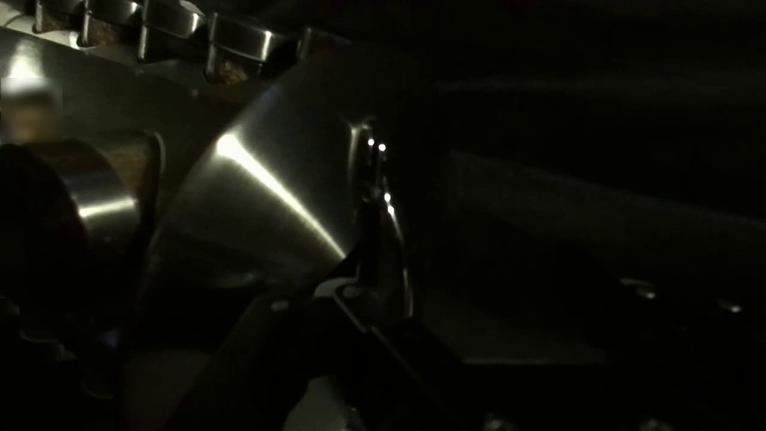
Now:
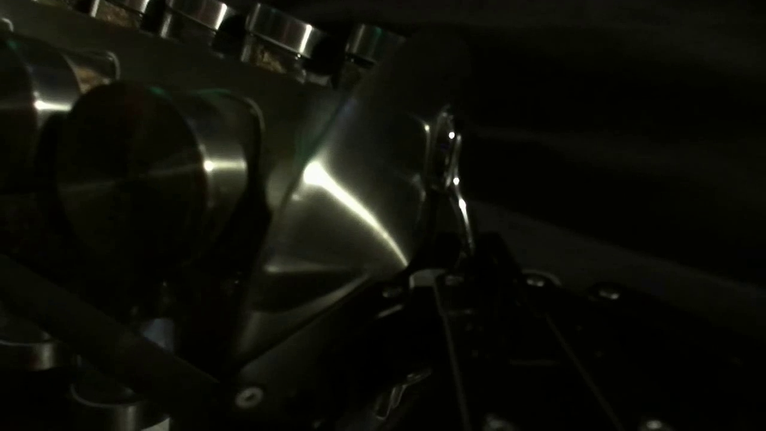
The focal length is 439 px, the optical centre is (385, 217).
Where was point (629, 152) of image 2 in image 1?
[672, 79]
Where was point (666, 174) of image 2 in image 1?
[716, 97]
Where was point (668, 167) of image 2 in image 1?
[717, 90]
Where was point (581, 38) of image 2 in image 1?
out of view
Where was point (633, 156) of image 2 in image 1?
[677, 82]
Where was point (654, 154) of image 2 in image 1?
[701, 77]
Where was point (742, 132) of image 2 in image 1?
out of view
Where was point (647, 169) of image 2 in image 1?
[693, 94]
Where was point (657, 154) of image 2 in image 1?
[704, 76]
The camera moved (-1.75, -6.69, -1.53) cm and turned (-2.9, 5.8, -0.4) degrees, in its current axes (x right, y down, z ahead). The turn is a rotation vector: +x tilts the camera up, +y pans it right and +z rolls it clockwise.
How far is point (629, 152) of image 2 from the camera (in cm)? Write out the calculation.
Match in image 1: (672, 79)
Lens distortion: small
Without the rotation = (672, 79) rotated by (2.9, -5.8, 0.4) degrees = (617, 65)
Disparity in y = 65 − 152 = -87 px
Pixels from centre = 65 − 217 = -152 px
Depth = (focal length × move down − pixels from centre × move ahead) / disparity = (439 × (-6.69) − (-152) × (-1.53)) / (-87) = (-2936.91 − 232.56) / (-87) = -3169.47 / (-87) = 36.4 cm
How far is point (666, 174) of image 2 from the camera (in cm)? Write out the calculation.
Match in image 1: (716, 97)
Lens distortion: small
Without the rotation = (716, 97) rotated by (2.9, -5.8, 0.4) degrees = (656, 84)
Disparity in y = 84 − 174 = -90 px
Pixels from centre = 84 − 217 = -133 px
Depth = (focal length × move down − pixels from centre × move ahead) / disparity = (439 × (-6.69) − (-133) × (-1.53)) / (-90) = (-2936.91 − 203.49) / (-90) = -3140.4 / (-90) = 34.9 cm
